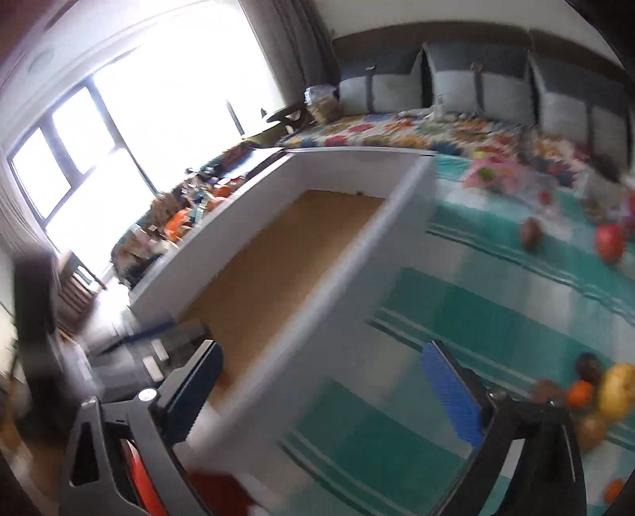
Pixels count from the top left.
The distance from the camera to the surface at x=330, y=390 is 0.239 m.
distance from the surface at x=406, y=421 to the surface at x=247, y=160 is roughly 1.242 m
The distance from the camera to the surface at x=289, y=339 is 0.178 m.
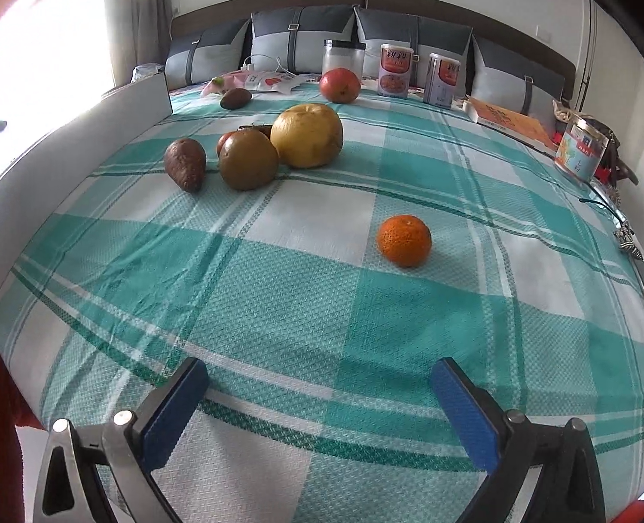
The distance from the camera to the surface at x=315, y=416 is 0.093 m.
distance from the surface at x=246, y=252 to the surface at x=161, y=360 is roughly 0.079 m
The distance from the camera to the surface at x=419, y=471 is 0.076 m.
